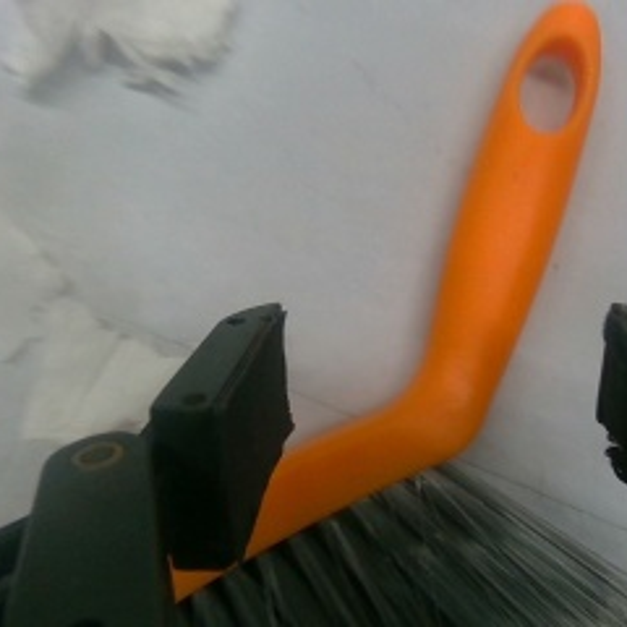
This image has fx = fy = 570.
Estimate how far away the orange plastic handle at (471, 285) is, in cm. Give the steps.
Physical size ≈ 12.2 cm
Edges: (344, 507), (600, 63)
Apparent size = sqrt((600 - 344)^2 + (507 - 63)^2) = 513 px
Distance from the camera = focal length * physical size / apparent size = 570 * 12.2 / 513 = 13.6 cm
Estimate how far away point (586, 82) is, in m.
0.139
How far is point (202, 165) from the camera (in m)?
0.150
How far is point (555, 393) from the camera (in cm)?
14.6
